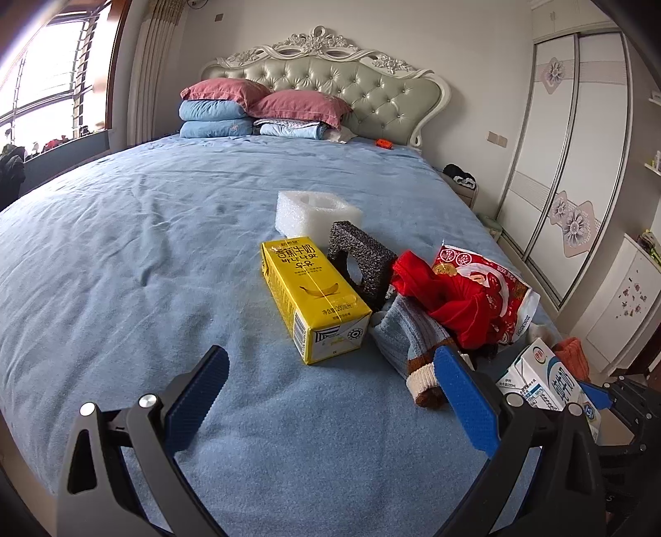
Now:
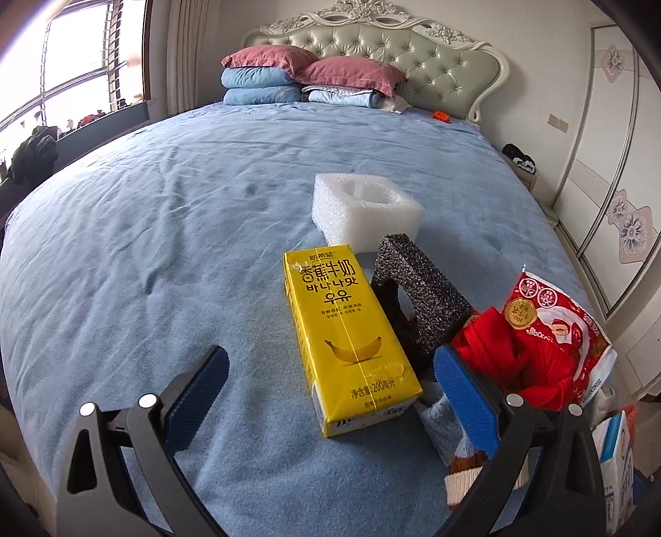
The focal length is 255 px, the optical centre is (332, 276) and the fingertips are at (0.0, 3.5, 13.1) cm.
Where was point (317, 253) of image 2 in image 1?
[286, 241]
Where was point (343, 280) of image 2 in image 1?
[307, 255]
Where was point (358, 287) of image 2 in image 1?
[318, 258]
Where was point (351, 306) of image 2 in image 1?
[315, 268]
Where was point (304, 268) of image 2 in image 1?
[278, 250]
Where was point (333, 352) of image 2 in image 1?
[306, 292]
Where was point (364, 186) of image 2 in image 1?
[316, 199]
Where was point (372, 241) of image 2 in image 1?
[324, 237]
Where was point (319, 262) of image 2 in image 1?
[288, 247]
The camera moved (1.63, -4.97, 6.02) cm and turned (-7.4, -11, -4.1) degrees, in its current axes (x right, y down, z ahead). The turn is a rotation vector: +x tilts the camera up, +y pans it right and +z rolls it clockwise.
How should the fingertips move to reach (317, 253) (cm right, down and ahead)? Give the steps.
In image 1: (286, 241)
Lens distortion: small
With the camera's turn undone = (286, 241) rotated by (7.4, 11, 4.1) degrees = (339, 206)
Shift in y = 206 - 253 = -47 px
Pixels from centre = 206 - 276 = -70 px
Depth = (focal length × move down - pixels from centre × move ahead) / shift = (255 × (-4.97) - (-70) × 6.02) / (-47) = (-1267.35 - (-421.4)) / (-47) = -845.95 / (-47) = 18.0 cm
Right of the camera = (x - centre x) × depth / focal length = (317 - 332) × 18.0 / 255 = -1.1 cm
Down from the camera = (y - centre y) × depth / focal length = (253 - 276) × 18.0 / 255 = -1.6 cm
From the fingertips = (right, down, depth) - fingertips = (-1.1, -1.6, 18.0) - (0.0, 3.5, 13.1) = (-1.1, -5.1, 4.9) cm
Between the fingers? no
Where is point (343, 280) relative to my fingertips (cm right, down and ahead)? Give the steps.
In image 1: (307, 255)
Lens distortion: small
With the camera's turn undone = (307, 255) rotated by (7.4, 11, 4.1) degrees = (359, 221)
Shift in y = 221 - 280 = -59 px
Pixels from centre = 221 - 276 = -55 px
Depth = (focal length × move down - pixels from centre × move ahead) / shift = (255 × (-4.97) - (-55) × 6.02) / (-59) = (-1267.35 - (-331.1)) / (-59) = -936.25 / (-59) = 15.9 cm
Right of the camera = (x - centre x) × depth / focal length = (343 - 332) × 15.9 / 255 = 0.7 cm
Down from the camera = (y - centre y) × depth / focal length = (280 - 276) × 15.9 / 255 = 0.2 cm
From the fingertips = (right, down, depth) - fingertips = (0.7, 0.2, 15.9) - (0.0, 3.5, 13.1) = (0.7, -3.3, 2.8) cm
Between the fingers? no
